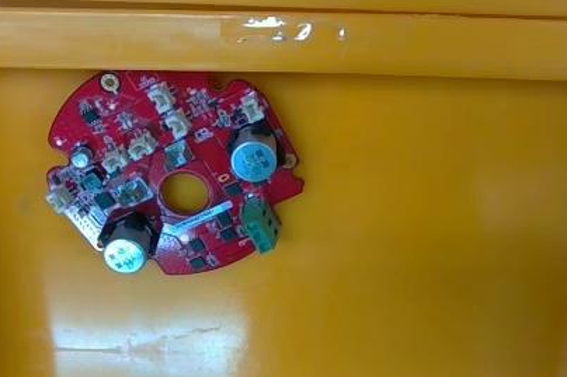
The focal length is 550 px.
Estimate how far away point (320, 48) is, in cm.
13.9
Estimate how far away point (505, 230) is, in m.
0.23
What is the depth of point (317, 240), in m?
0.23
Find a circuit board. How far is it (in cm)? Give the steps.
Location: (117, 145)
Endpoints: (48, 173), (292, 173)
Size in the image = 292 − 48 = 244 px
Physical size ≈ 9.2 cm
Depth = focal length × physical size ÷ size in the image = 550 × 9.2 ÷ 244 = 20.7 cm
